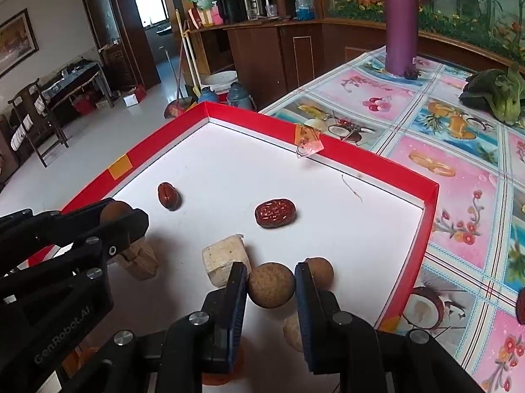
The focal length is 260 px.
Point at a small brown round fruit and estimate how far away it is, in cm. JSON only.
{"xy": [269, 281], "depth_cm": 10.8}
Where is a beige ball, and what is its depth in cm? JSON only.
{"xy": [290, 326], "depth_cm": 12.5}
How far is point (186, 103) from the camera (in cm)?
203.9
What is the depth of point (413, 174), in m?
0.173
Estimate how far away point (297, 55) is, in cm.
127.0
